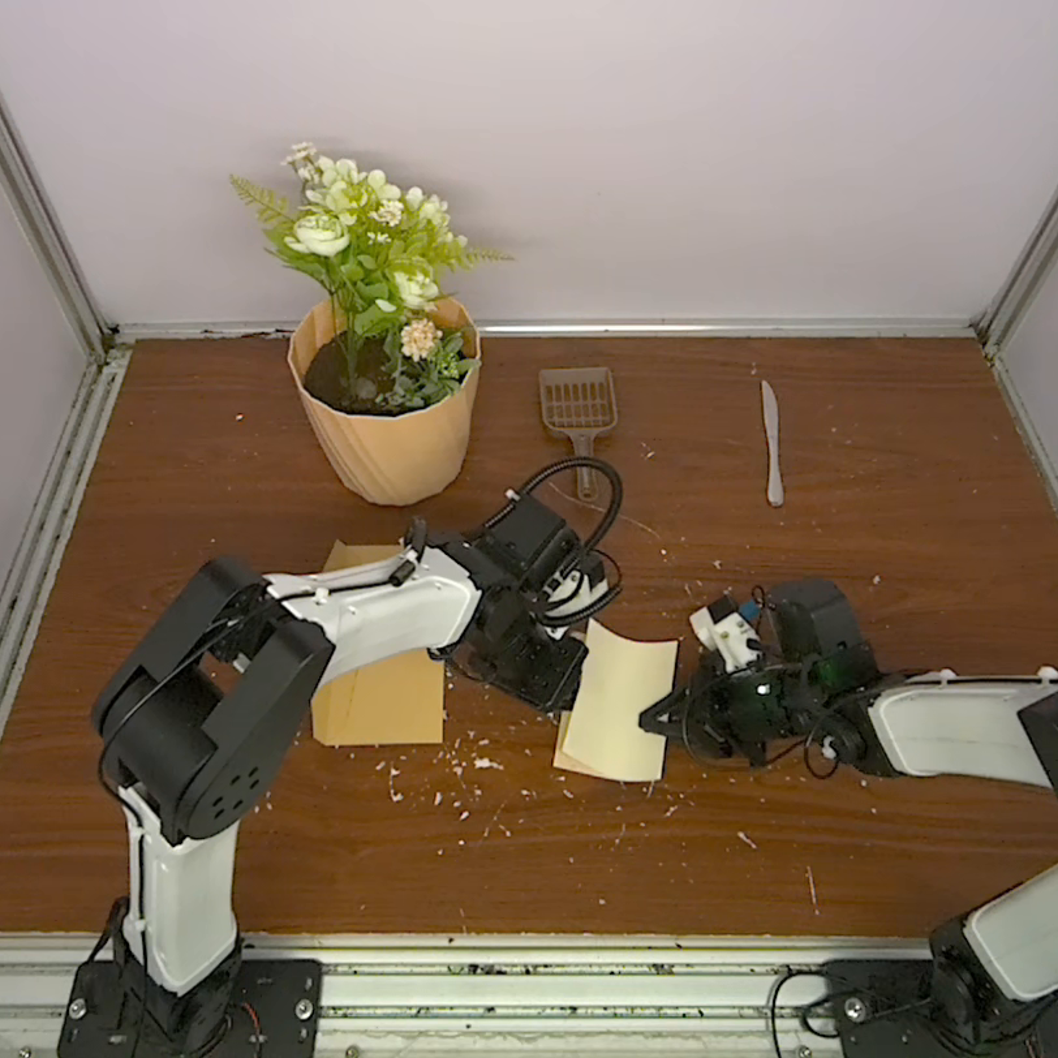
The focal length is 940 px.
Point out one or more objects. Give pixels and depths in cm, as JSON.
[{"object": "artificial green white plant", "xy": [385, 266], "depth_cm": 87.8}, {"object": "aluminium front rail frame", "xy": [396, 1011], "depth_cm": 76.5}, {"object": "beige ribbed flower pot", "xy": [403, 457], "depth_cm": 96.6}]
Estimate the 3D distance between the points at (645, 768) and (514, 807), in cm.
12.5
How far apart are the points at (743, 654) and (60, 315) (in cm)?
92.5
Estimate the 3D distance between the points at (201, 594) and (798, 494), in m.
0.748
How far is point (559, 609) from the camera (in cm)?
80.6
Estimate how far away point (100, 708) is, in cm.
52.0
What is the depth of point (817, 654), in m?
0.739
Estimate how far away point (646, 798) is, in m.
0.857
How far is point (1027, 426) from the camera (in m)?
1.196
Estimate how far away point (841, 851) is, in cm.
83.0
